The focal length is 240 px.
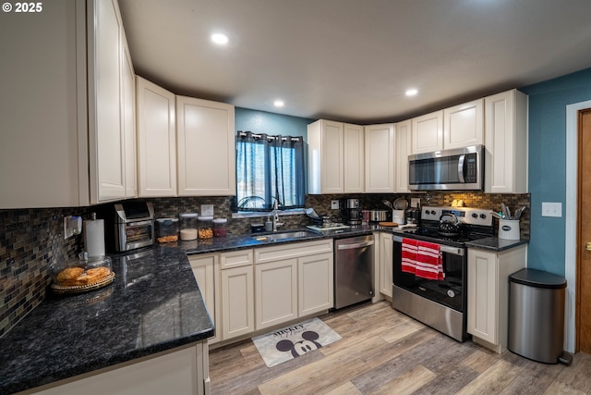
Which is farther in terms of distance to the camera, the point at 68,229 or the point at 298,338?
the point at 298,338

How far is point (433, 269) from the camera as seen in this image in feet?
7.64

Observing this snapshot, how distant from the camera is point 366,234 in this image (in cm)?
289

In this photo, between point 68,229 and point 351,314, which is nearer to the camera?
point 68,229

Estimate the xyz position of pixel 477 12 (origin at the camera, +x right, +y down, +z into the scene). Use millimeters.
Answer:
(1003, -1016, 1323)

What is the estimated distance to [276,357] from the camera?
6.65ft

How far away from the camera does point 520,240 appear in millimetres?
2266

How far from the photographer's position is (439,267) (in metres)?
2.30

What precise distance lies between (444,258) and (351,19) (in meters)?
2.16

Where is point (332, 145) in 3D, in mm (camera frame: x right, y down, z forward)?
(489, -676, 3145)

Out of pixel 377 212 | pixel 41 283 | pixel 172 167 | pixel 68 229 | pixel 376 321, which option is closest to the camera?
pixel 41 283

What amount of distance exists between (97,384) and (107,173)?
0.71 metres

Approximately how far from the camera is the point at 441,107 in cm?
286

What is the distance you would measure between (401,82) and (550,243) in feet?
6.46

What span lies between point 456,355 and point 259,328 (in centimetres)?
173

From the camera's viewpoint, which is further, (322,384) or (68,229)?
(322,384)

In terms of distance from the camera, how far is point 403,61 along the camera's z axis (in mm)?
1836

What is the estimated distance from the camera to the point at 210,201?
2.65 m

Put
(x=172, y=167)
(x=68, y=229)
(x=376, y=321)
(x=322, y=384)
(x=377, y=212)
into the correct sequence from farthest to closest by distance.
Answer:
(x=377, y=212) > (x=376, y=321) > (x=172, y=167) > (x=322, y=384) > (x=68, y=229)

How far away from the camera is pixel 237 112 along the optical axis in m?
2.79

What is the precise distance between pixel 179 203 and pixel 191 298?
5.26 ft

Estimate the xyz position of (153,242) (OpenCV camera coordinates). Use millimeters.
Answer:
(-1294, 413, 2197)

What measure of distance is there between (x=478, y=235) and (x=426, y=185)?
0.72m
